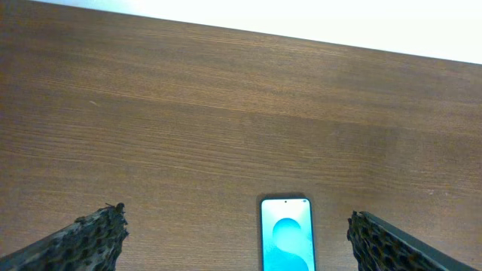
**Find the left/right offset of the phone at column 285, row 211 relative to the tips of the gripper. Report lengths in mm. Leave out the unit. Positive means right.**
+63

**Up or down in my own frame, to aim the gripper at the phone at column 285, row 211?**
down

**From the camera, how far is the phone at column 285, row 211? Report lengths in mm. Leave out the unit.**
353

